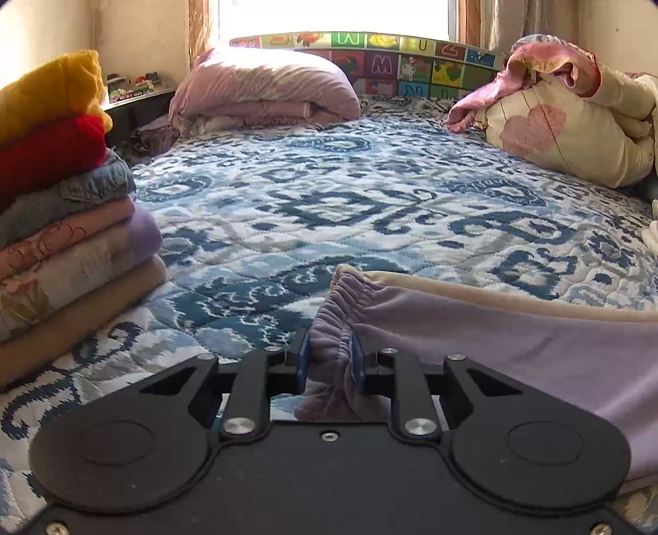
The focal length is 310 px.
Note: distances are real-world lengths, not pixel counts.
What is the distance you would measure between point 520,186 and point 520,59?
0.392 metres

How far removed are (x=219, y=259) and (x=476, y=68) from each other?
5.253 feet

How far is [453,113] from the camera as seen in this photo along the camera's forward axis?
0.944m

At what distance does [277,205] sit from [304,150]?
32.3cm

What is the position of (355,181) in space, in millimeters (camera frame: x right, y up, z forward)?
(41, 134, 480)

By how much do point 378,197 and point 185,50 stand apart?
5.166 feet

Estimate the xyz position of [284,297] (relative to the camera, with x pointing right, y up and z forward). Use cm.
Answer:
(-3.8, -2.7, 25.2)

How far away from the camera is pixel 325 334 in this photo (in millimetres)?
150

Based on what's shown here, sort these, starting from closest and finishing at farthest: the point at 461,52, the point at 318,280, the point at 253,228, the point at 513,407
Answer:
the point at 513,407 → the point at 318,280 → the point at 253,228 → the point at 461,52

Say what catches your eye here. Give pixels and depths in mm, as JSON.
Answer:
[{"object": "pink pillow", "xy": [263, 95], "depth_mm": 874}]

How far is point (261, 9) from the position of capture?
1167 millimetres

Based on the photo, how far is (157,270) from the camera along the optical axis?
26.3 cm

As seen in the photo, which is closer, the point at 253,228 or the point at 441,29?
the point at 253,228

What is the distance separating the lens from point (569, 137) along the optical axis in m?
0.577

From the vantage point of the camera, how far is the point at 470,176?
531mm

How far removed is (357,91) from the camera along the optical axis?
1.386 meters

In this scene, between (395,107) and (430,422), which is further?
(395,107)

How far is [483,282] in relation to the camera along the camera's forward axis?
0.861ft
